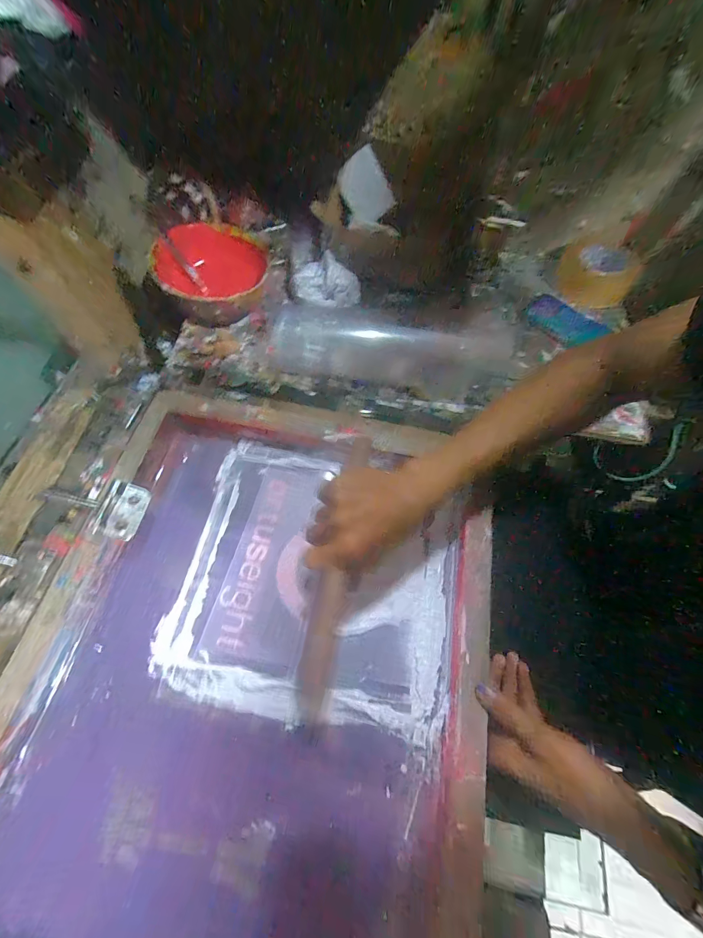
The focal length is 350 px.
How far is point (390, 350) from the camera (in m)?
0.493
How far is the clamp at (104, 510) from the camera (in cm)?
39.7
